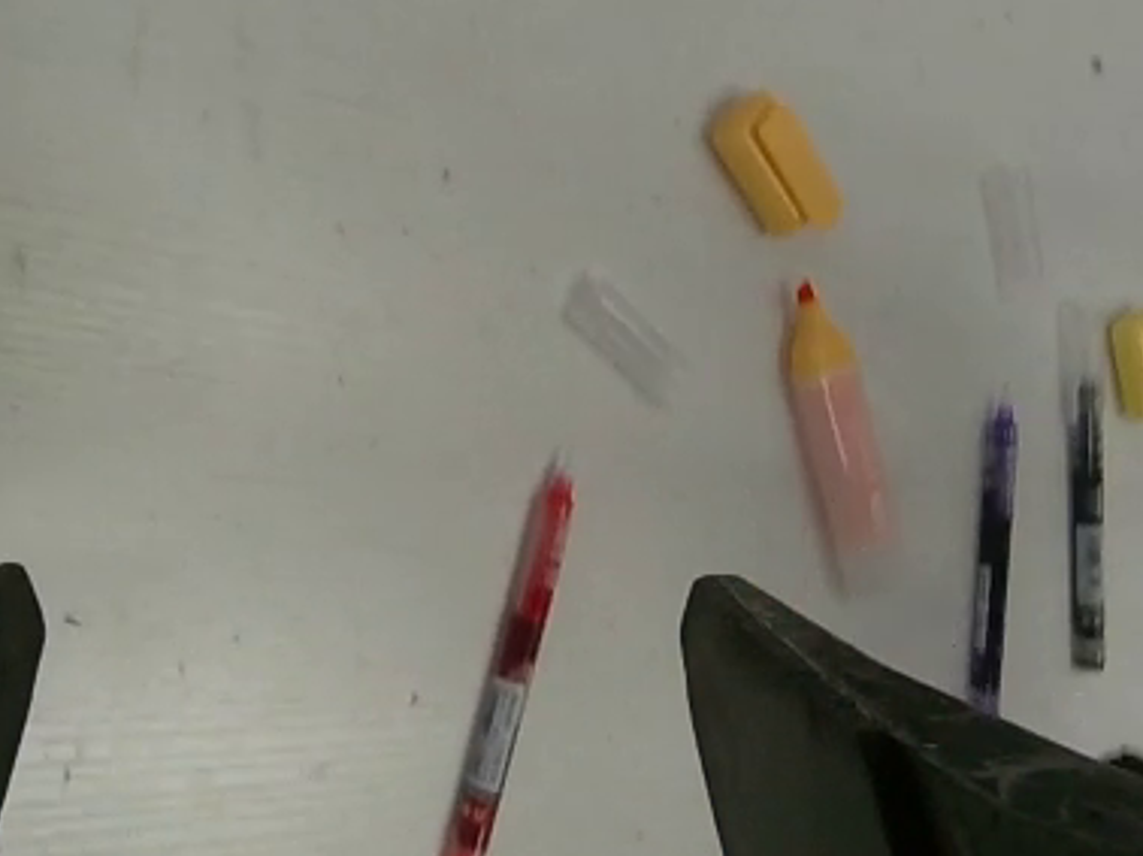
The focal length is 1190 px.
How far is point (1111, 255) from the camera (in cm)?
45.5
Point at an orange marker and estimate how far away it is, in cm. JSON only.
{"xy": [827, 385], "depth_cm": 36.7}
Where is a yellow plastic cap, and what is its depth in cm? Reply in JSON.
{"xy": [760, 137], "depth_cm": 34.2}
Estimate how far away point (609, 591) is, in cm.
34.6
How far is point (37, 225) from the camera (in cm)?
26.1
